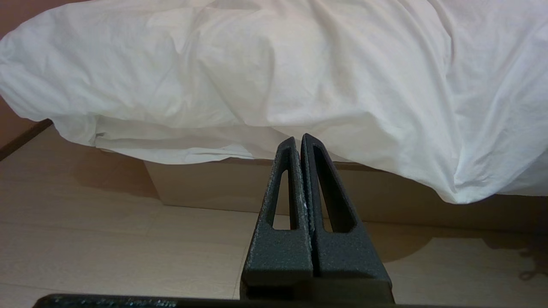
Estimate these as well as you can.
Point (x=116, y=120) lies at roughly 692 mm from the camera.
Relative to the camera, point (x=87, y=156) sits at a depth of 1195 mm.
Seen from the camera, of point (x=508, y=251) and point (x=248, y=120) the further one is point (x=508, y=251).
From the viewpoint of this photo, point (x=409, y=287) is 728 mm away.
The estimated depth of point (x=31, y=99) from the camera is 583 mm.
From the lens, point (x=102, y=260) is about 843 mm away.
Point (x=87, y=156) and point (x=102, y=260) are 557 mm apart.
